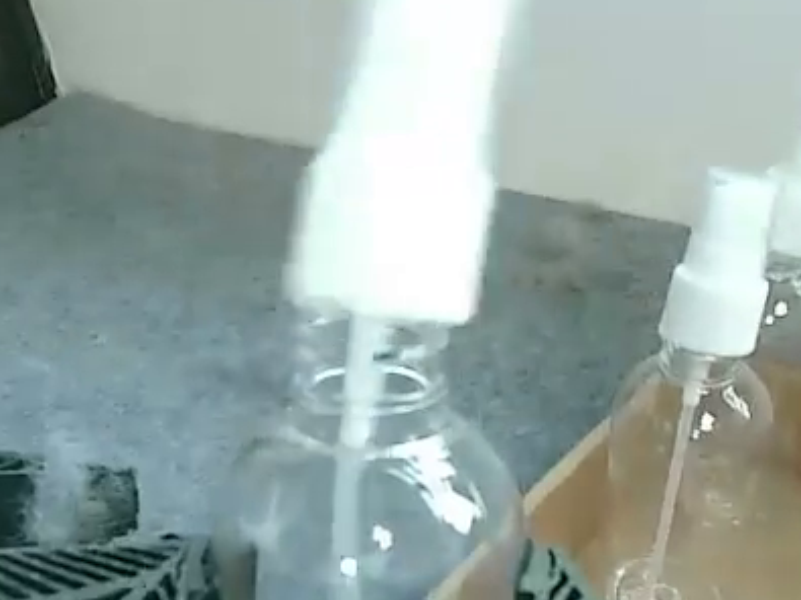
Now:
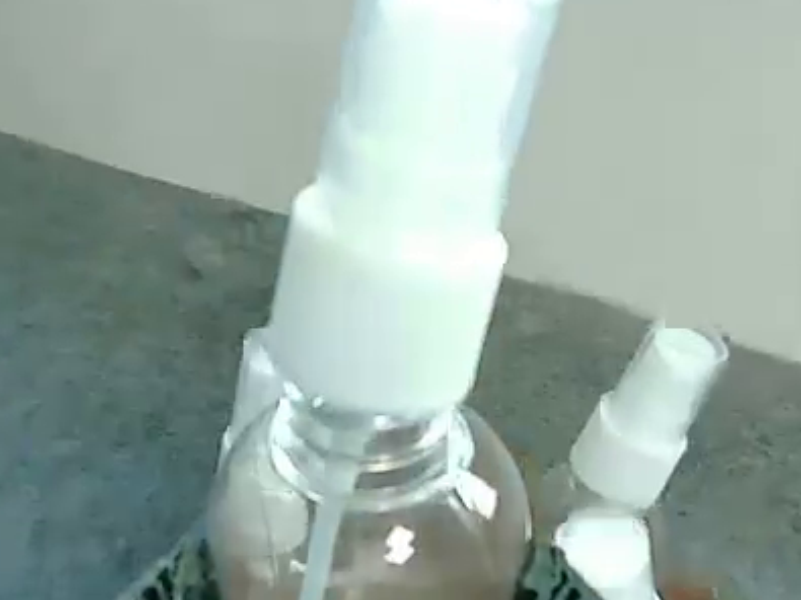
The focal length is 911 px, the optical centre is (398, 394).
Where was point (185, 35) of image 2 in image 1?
[561, 46]
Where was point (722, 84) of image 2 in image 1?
out of view
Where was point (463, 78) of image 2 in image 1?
moved
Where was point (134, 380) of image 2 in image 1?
[505, 344]
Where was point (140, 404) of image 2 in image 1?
[512, 363]
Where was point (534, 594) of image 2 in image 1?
on the gripper
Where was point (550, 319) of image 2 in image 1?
out of view
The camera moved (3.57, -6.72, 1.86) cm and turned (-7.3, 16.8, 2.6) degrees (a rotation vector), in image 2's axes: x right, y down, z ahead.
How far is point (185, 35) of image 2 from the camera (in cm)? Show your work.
Same point in image 1: (561, 46)
Lens distortion: small
Without the rotation = (561, 46) rotated by (7.3, -16.8, -2.6) degrees = (273, -94)
Shift in y = -94 - 35 = -129 px
Pixels from centre = -94 - 394 = -488 px
Depth = (focal length * move down - pixels from centre * move ahead) / shift = (911 * (-6.72) - (-488) * 1.86) / (-129) = (-6121.92 - (-907.68)) / (-129) = -5214.24 / (-129) = 40.4 cm
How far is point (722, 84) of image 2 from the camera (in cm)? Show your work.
Same point in image 1: out of view, so can't triangulate
Depth by eye ≈ 33.9 cm
